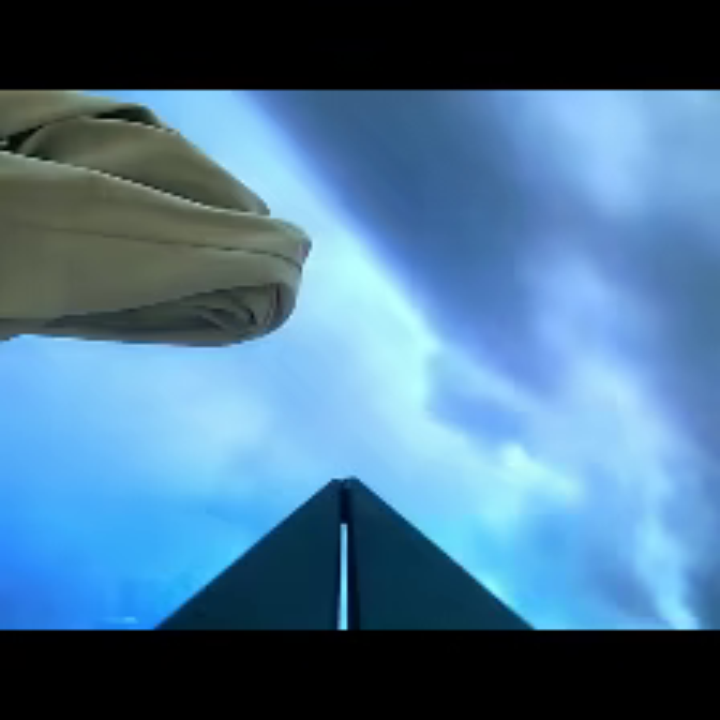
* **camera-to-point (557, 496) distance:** 503 millimeters
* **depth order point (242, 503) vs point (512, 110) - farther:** Point (512, 110)
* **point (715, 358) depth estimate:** 560 millimeters
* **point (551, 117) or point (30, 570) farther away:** Point (551, 117)
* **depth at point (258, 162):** 530 millimeters
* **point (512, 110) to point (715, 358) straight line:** 237 millimeters
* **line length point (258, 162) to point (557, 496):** 301 millimeters
